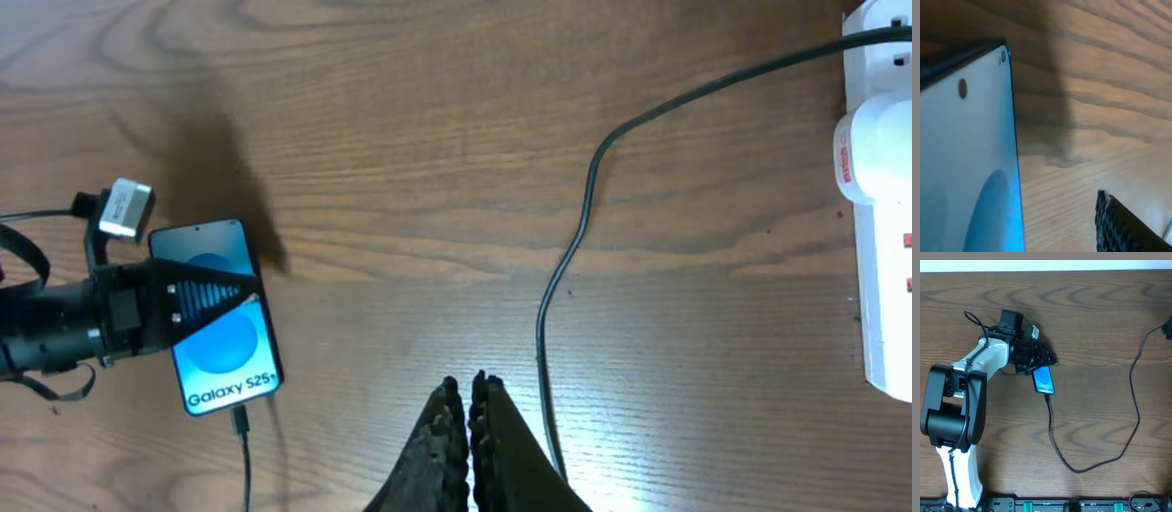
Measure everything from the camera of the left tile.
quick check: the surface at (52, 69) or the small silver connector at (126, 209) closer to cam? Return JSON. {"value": "small silver connector at (126, 209)"}
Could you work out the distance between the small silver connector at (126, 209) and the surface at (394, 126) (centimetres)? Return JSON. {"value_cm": 20.4}
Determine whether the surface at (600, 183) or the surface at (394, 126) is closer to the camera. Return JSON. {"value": "surface at (600, 183)"}
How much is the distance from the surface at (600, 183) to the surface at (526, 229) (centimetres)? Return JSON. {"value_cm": 5.7}
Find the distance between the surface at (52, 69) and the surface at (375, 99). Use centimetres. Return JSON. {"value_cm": 42.0}
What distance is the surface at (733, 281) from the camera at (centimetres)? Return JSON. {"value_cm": 27.6}
